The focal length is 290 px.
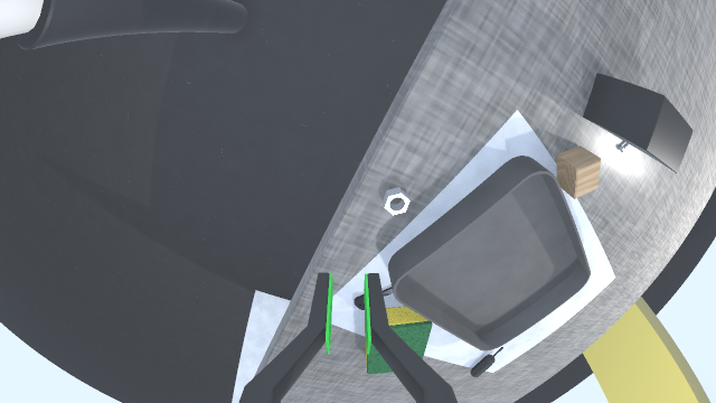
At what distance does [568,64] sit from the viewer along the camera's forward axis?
0.188 meters

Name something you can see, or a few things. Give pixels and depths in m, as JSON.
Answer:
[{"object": "tray", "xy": [495, 258], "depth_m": 0.290}, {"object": "cube", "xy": [577, 171], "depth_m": 0.206}, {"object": "nut", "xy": [397, 206], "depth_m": 0.246}, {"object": "box", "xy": [639, 119], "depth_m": 0.148}, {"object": "screwdriver", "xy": [483, 364], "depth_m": 0.412}, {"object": "sponge", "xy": [407, 330], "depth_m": 0.297}]

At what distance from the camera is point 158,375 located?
1.682 m

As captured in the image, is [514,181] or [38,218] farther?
[38,218]

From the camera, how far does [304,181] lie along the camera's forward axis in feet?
2.994

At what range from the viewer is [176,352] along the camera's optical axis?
145.0cm

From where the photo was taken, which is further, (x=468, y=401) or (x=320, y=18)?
(x=320, y=18)

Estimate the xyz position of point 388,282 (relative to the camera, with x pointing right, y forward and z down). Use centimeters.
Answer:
(3.3, 29.9, 8.6)

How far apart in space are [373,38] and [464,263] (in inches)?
25.95

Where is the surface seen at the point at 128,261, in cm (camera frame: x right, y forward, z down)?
(-107.9, 104.4, 28.1)

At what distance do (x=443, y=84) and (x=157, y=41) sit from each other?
88.4 cm

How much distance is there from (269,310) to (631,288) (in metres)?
1.206

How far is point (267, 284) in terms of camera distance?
3.742 ft

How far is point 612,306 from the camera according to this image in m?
0.421

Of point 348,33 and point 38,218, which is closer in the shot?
point 348,33

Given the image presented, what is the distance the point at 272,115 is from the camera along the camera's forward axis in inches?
31.30

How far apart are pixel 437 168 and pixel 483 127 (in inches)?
2.06

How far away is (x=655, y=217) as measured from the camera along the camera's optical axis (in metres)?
0.301
